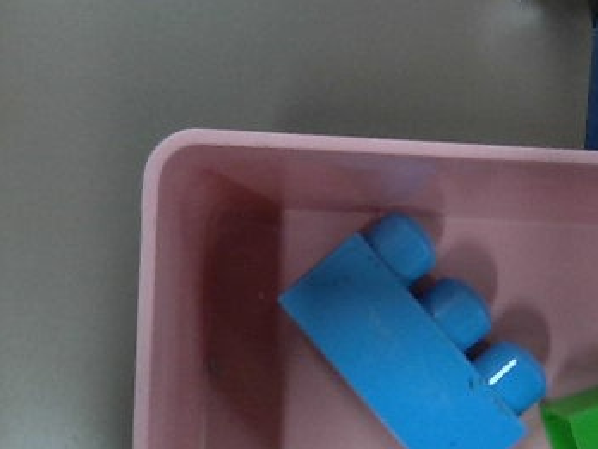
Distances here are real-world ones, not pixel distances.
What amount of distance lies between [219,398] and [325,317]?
2.51 inches

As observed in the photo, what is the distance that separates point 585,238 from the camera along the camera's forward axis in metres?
0.343

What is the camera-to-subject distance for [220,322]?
33.3cm

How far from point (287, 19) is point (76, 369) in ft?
0.600

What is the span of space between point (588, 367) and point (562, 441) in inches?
1.58

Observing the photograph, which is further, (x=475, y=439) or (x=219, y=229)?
(x=219, y=229)

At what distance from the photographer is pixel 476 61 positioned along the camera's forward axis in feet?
1.173

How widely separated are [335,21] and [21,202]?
6.38 inches

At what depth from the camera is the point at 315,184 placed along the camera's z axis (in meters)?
0.285

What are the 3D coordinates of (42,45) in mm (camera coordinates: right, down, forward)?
(-114, -79, 363)

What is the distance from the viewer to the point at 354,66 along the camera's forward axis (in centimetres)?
36.1

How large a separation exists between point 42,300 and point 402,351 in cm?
16.6

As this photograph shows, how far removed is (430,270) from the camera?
34.1 cm

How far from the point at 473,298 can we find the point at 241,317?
0.096 meters

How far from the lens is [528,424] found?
1.089 feet

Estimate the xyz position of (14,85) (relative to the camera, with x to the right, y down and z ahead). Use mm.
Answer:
(-126, -62, 363)

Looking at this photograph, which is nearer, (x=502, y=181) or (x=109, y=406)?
(x=502, y=181)

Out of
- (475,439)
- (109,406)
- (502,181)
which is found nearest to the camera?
(502,181)

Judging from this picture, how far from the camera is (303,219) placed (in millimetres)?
338

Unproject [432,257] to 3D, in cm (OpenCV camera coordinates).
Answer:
(5.4, 1.3, 32.0)

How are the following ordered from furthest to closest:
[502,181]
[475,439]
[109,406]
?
[109,406]
[475,439]
[502,181]

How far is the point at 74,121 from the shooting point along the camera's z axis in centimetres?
36.3

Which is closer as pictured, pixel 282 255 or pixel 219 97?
pixel 282 255
